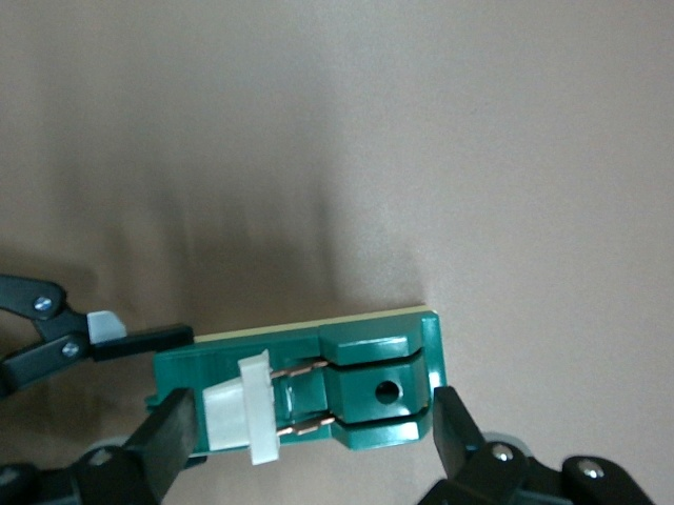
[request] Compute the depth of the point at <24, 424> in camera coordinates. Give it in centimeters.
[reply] About 18.8 centimeters
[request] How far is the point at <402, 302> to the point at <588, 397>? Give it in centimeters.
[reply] About 10.7 centimeters
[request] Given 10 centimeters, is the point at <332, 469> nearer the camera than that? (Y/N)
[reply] N
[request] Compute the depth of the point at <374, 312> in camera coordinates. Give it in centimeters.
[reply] About 19.4 centimeters
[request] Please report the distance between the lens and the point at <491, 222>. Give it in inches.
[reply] About 7.8 inches
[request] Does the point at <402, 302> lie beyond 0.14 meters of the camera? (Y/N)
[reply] Y
